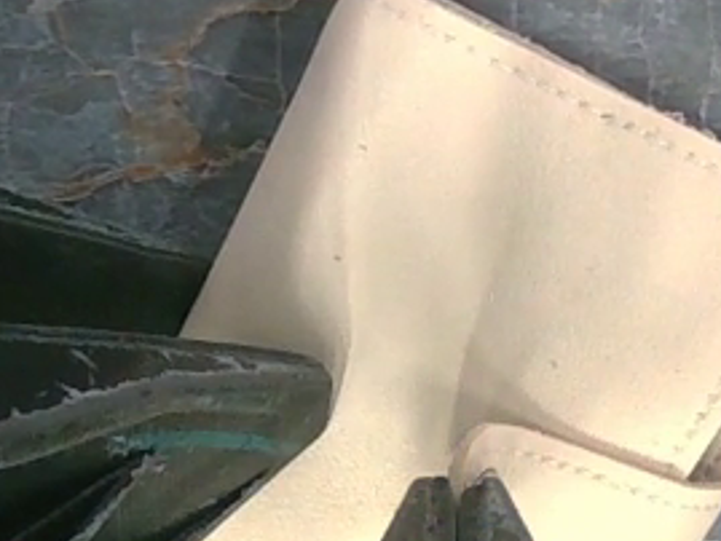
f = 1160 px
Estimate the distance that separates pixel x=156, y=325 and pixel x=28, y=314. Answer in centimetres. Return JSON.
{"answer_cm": 2.3}

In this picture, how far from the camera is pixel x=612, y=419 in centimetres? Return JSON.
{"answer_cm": 15.8}

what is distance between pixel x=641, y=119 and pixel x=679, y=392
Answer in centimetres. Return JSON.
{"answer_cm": 3.8}

